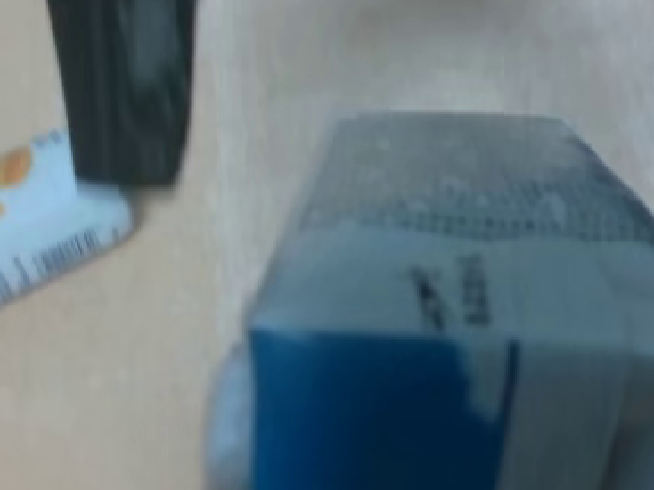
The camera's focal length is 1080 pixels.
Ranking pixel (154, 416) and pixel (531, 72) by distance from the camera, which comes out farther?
pixel (531, 72)
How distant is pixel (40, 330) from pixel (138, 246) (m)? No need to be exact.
0.05
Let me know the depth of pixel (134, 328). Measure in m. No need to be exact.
0.42
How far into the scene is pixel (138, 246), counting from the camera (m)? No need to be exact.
0.44
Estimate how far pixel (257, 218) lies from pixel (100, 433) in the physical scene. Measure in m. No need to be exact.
0.11
